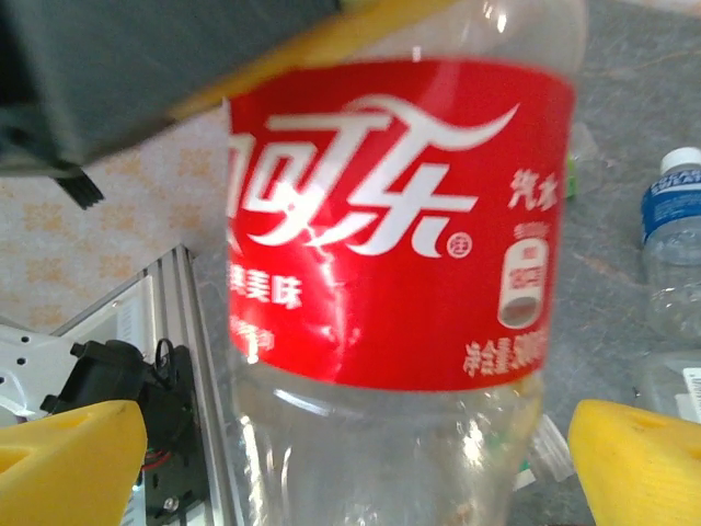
The estimated depth of the spot at column 530, row 238 from the camera is 6.1 centimetres.
Measured in 3D, the distance from the spot at column 162, row 102 to the spot at column 315, row 313 is 3.3 centimetres.
The depth of the spot at column 162, row 102 is 4.3 centimetres.
Given the spot at column 261, row 267 and the spot at column 142, row 450, the farther one from the lens is the spot at column 142, row 450.
Judging by eye, the spot at column 559, row 102 is 6.2 centimetres from the camera.
Of the spot at column 315, row 313 and the spot at column 604, row 479, nearest the camera position is the spot at column 315, row 313.
Going straight from the spot at column 530, row 238 to the spot at column 559, row 102 covers 2.0 centimetres.
